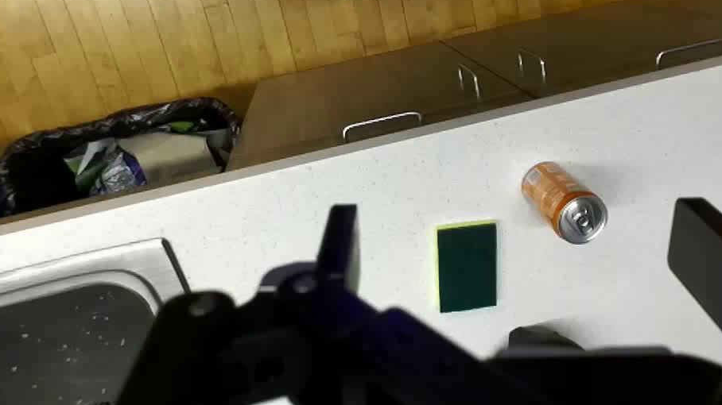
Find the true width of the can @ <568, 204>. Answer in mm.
53 millimetres
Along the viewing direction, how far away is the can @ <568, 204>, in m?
0.59 metres
